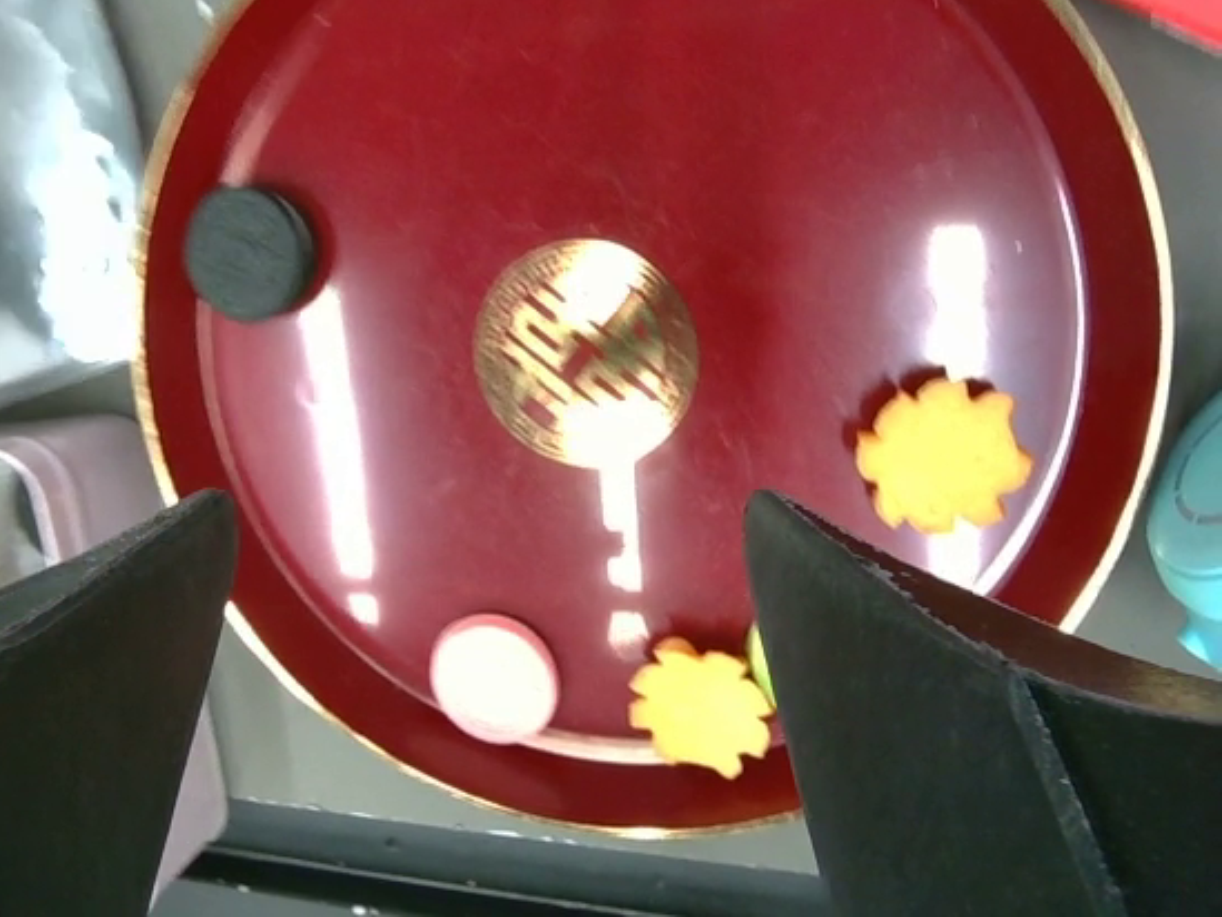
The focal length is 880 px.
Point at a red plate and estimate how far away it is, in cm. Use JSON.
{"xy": [764, 92], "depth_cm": 24.6}
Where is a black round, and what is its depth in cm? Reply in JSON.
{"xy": [250, 250], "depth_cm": 28.6}
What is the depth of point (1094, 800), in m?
0.06
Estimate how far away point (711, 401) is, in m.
0.27
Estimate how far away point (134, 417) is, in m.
0.33
